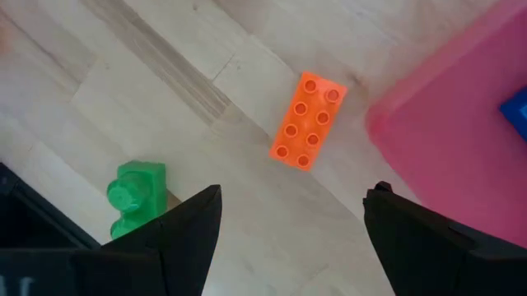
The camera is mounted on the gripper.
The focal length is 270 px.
Which half of the picture would contain the blue block at pixel 513,108, left or right, after a flip that keeps the left and right edges where they are? Right.
Suppose the small green block at pixel 136,192 were carried across to the other side of the gripper. Would the gripper then be to the left of it, as the camera sees it? Yes.
In the camera's view, which way would the small green block at pixel 136,192 need to slide to line up with the blue block at pixel 513,108: left or right? Right.
